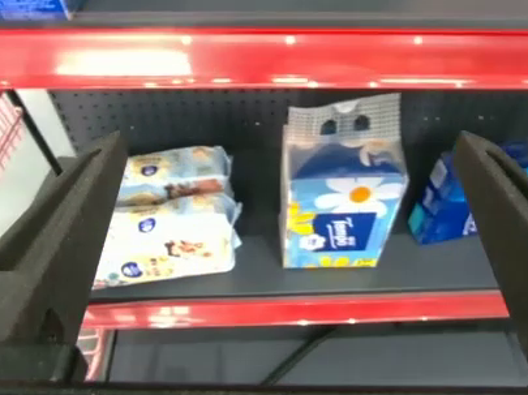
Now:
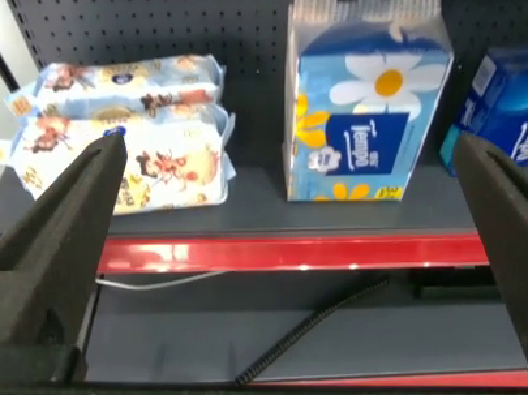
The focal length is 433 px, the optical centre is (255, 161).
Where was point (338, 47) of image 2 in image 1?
[321, 172]
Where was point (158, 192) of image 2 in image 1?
[180, 266]
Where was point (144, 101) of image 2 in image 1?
[166, 188]
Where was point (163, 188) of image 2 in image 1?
[184, 263]
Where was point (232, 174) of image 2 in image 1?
[238, 243]
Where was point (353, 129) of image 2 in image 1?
[334, 223]
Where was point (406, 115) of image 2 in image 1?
[374, 214]
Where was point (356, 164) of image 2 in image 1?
[337, 244]
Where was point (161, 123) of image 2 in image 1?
[183, 214]
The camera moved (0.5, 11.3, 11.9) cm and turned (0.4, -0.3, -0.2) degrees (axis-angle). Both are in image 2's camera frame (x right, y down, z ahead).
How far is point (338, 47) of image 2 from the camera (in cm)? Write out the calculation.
Match in image 1: (321, 172)
Lens distortion: small
With the camera's turn undone = (321, 172) rotated by (-0.4, 0.3, 0.2) degrees = (323, 175)
Parallax in y = 175 - 47 = 128 px
Pixels from centre = 175 - 161 = 14 px
Depth = (focal length * move down - pixels from centre * move ahead) / parallax = (433 * 11.3 - 14 * 11.9) / 128 = (4892.9 - 166.6) / 128 = 4726.3 / 128 = 36.9 cm
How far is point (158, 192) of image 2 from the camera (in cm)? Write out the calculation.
Match in image 1: (180, 266)
Lens distortion: small
With the camera's turn undone = (180, 266) rotated by (-0.4, 0.3, 0.2) degrees = (182, 269)
Parallax in y = 269 - 192 = 77 px
Pixels from centre = 269 - 161 = 108 px
Depth = (focal length * move down - pixels from centre * move ahead) / parallax = (433 * 11.3 - 108 * 11.9) / 77 = (4892.9 - 1285.2) / 77 = 3607.7 / 77 = 46.9 cm
